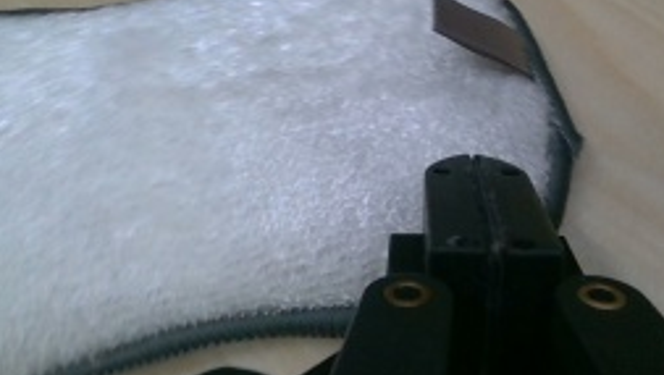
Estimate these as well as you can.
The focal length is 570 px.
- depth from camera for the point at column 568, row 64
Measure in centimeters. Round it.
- About 14 cm
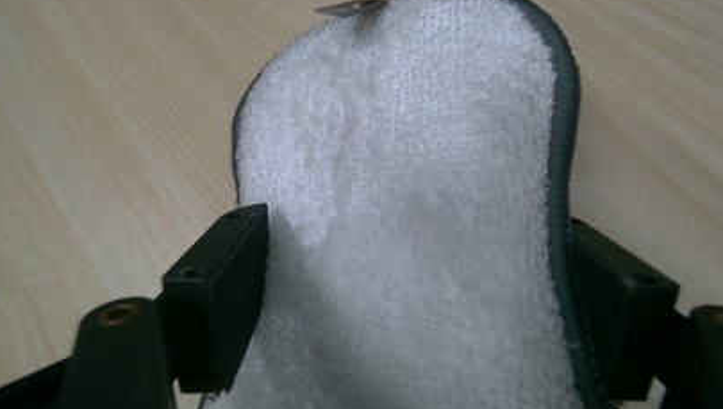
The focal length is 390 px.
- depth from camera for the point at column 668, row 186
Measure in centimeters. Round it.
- About 11 cm
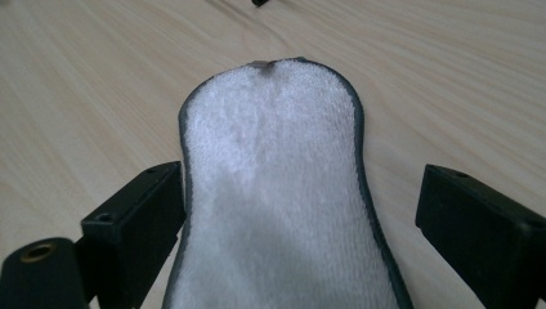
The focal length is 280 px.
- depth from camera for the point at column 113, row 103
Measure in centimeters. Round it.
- About 18 cm
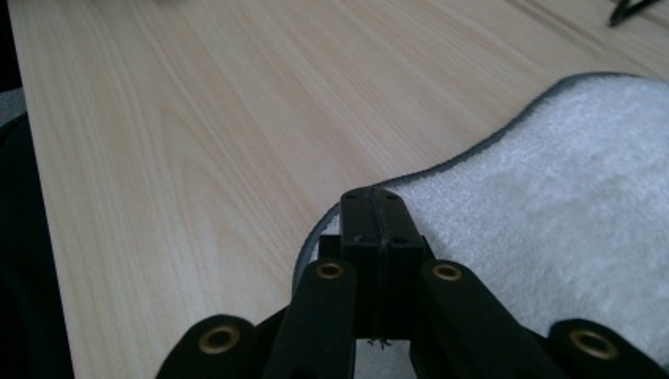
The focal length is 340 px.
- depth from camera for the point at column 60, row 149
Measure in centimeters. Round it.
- About 18 cm
